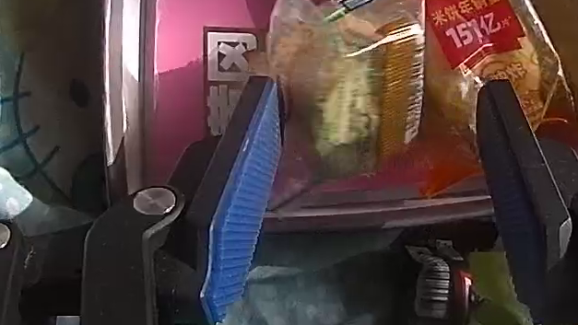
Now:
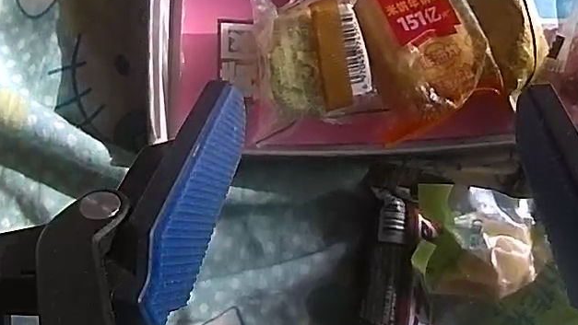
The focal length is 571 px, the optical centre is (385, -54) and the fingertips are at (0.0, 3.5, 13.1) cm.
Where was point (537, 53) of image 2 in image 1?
out of view
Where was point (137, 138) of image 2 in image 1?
[102, 190]
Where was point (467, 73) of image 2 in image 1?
[534, 101]
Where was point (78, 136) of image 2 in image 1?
[20, 199]
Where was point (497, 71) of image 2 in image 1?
[569, 96]
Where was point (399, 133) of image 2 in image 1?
[445, 181]
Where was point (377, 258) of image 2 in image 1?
out of view
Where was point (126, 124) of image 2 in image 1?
[87, 171]
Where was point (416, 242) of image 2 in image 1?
[464, 318]
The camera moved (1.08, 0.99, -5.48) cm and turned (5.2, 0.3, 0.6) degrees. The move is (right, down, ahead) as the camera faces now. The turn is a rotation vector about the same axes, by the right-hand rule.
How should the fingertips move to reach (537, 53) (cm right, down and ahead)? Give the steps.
In image 1: out of view, so can't triangulate
Estimated depth ≈ 20.9 cm
Right of the camera ≈ 5.8 cm
Down from the camera ≈ 4.1 cm
Offset = (right, down, depth) - fingertips = (5.8, 4.1, 20.9) - (0.0, 3.5, 13.1) = (5.8, 0.6, 7.8) cm
Between the fingers? no
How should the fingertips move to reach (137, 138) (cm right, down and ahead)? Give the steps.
In image 1: (102, 190)
Lens distortion: too large to triangulate
Estimated depth ≈ 17.4 cm
Right of the camera ≈ -8.4 cm
Down from the camera ≈ 6.6 cm
Offset = (right, down, depth) - fingertips = (-8.4, 6.6, 17.4) - (0.0, 3.5, 13.1) = (-8.4, 3.1, 4.3) cm
Between the fingers? no
